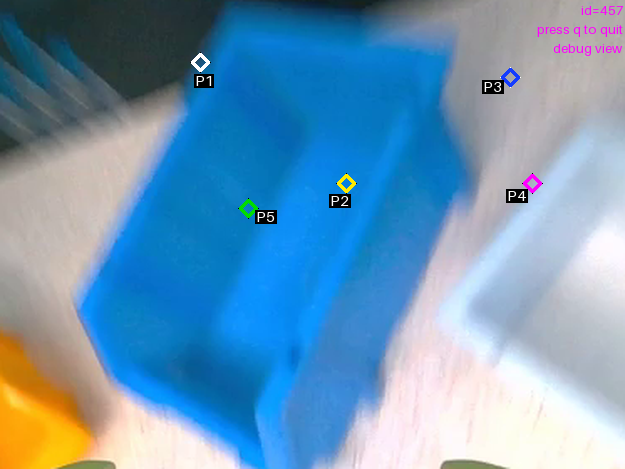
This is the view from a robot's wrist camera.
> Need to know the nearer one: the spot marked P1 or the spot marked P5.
The spot marked P5.
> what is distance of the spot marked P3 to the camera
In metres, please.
0.439 m.
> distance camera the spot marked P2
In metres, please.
0.455 m.
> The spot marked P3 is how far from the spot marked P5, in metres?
0.193 m.
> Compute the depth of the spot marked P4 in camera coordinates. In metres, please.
0.404 m.
